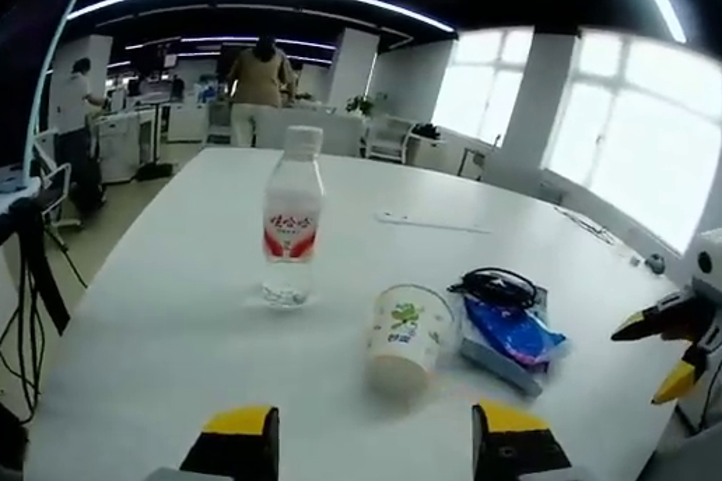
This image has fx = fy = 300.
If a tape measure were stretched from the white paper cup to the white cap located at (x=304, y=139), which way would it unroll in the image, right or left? Left.
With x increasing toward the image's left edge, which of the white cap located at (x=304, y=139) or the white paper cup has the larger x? The white cap.
